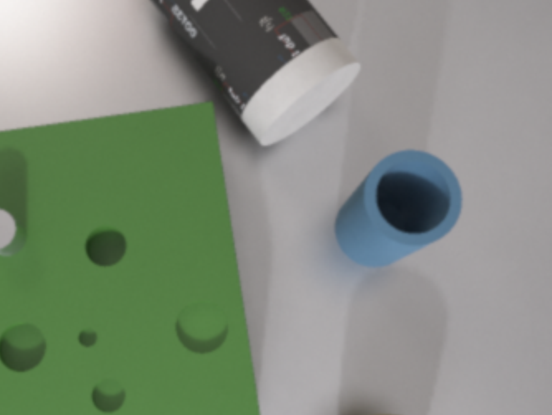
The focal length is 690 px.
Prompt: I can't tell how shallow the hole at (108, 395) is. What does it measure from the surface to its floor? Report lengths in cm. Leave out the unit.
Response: 0.4

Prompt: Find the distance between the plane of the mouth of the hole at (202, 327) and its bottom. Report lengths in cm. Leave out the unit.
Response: 0.4

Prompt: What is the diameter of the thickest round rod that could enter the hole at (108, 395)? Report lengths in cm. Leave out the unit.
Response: 1.4

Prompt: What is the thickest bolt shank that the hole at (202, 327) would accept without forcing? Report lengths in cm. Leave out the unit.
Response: 2.2

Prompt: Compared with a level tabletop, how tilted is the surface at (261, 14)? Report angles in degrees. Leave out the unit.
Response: 2

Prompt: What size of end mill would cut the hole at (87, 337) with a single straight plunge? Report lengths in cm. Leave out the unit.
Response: 0.8

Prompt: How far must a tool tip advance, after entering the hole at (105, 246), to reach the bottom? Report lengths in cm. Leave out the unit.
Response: 1.1

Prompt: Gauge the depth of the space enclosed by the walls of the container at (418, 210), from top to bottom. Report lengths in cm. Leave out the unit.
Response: 6.9

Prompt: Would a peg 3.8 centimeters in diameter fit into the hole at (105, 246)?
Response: No.

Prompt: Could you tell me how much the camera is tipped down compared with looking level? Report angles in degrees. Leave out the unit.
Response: 77

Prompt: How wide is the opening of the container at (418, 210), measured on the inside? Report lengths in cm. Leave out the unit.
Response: 3.0

